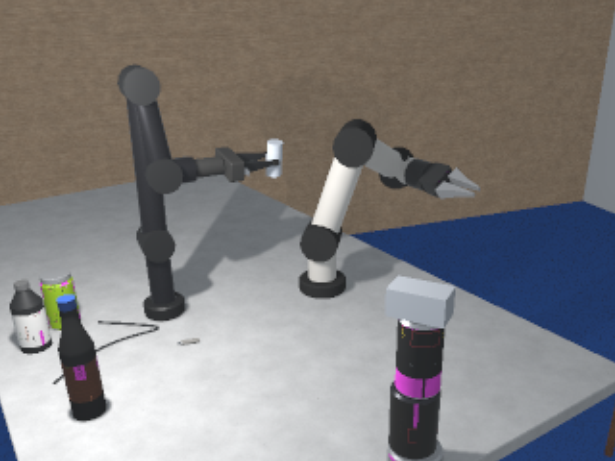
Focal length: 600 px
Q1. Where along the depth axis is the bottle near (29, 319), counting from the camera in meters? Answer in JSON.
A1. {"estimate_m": 1.24}

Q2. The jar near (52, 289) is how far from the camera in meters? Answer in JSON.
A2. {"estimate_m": 1.32}

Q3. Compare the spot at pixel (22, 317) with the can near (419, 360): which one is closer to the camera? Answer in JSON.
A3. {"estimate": "can near (419, 360)"}

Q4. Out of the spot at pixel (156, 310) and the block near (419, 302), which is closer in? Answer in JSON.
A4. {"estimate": "block near (419, 302)"}

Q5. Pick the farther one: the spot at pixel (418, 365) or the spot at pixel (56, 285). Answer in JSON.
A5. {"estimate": "spot at pixel (56, 285)"}

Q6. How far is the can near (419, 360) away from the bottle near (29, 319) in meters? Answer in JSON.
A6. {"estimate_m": 0.85}

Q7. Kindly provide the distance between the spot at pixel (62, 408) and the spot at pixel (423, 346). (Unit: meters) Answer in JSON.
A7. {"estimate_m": 0.69}

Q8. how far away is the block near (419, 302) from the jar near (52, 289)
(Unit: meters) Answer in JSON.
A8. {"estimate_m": 0.88}

